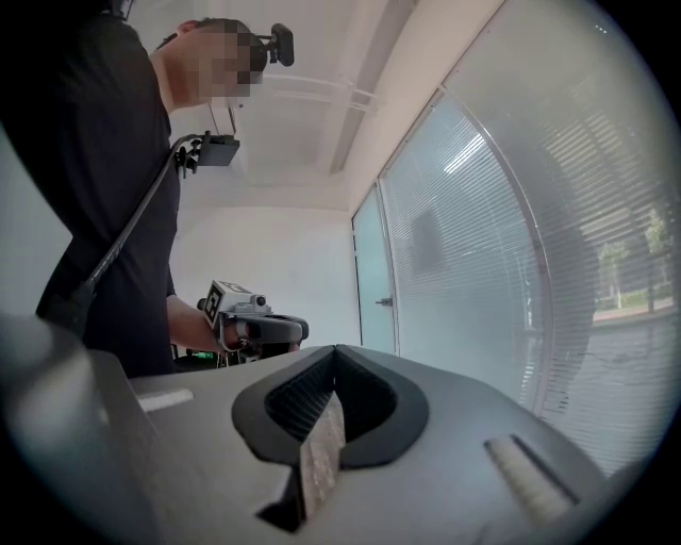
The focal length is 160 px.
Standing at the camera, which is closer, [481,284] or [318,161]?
[481,284]

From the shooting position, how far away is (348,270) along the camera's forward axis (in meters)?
2.216

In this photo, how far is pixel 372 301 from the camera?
1.694 metres

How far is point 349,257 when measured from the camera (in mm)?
2266

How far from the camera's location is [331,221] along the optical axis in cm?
237.3

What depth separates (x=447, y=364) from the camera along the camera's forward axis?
29.50 inches

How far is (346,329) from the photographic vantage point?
6.622 ft

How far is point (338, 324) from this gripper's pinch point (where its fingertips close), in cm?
204.4

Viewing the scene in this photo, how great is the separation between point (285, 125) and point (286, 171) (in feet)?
2.664

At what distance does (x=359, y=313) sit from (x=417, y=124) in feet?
6.910

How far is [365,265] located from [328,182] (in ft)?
5.375

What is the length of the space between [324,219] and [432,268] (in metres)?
1.781

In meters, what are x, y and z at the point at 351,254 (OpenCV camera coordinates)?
(0.202, -0.153, 2.278)

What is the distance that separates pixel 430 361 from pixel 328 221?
2.101 m

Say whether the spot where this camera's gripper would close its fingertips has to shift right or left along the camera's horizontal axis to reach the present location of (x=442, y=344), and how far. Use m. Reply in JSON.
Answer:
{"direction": "right", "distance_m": 0.639}

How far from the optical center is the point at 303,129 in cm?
186.9

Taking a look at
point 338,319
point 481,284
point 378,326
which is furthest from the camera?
point 338,319

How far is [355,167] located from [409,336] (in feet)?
7.383

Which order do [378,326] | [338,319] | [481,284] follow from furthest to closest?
[338,319] > [378,326] > [481,284]

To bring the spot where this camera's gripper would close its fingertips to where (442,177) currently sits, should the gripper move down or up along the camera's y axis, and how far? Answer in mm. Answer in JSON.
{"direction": "up", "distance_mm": 598}

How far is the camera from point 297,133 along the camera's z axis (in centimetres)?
192.3

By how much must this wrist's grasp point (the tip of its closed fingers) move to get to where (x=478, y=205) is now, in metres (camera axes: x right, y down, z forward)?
(0.706, -0.349, 0.516)

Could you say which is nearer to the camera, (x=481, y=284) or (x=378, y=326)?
(x=481, y=284)

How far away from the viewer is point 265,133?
1.837 m

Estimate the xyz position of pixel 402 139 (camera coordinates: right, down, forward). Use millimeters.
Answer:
(547, -1052, 1094)

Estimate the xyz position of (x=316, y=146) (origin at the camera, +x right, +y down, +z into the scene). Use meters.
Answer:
(-0.323, -1.850, 2.158)

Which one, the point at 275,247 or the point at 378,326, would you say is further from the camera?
the point at 275,247
